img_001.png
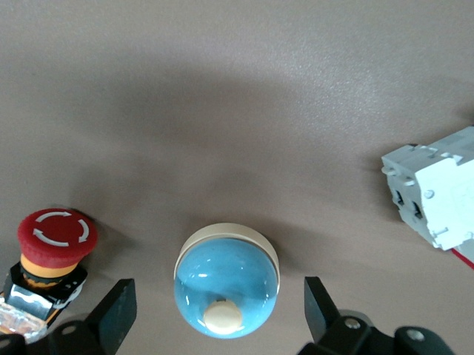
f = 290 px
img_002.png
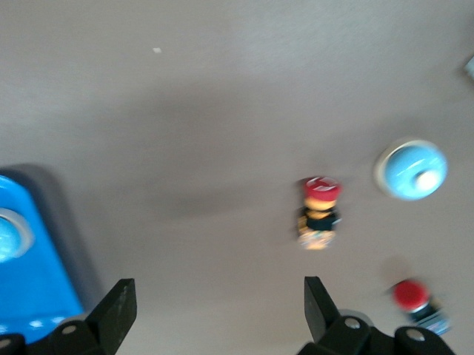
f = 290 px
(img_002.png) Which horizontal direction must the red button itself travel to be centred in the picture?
left
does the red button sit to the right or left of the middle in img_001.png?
left
